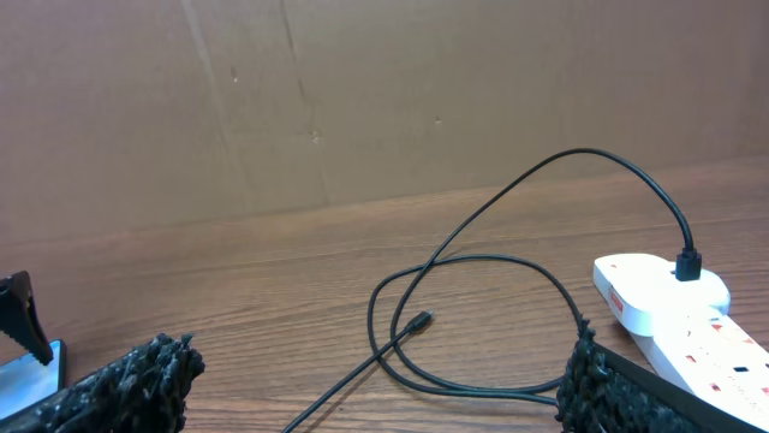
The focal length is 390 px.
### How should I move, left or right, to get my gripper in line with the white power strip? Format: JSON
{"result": "right"}

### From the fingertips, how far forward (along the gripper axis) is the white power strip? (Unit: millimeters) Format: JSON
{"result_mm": 123}

